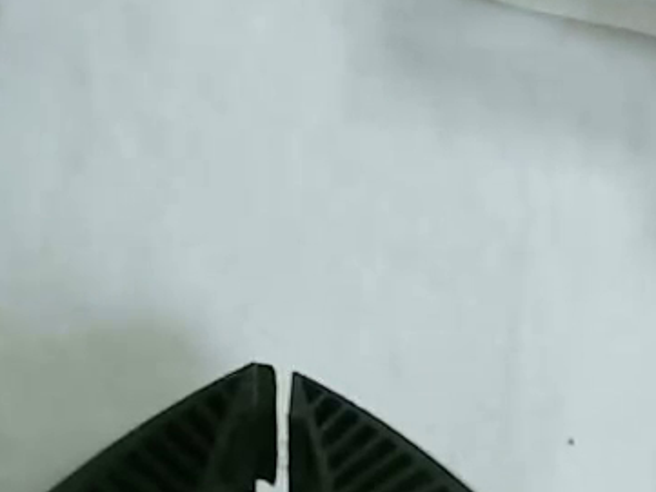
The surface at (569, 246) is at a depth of 171 mm.
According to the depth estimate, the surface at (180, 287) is 152 mm from the camera.
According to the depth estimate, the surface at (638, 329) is 170 mm from the camera.
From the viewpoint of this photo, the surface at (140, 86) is 159 mm away.
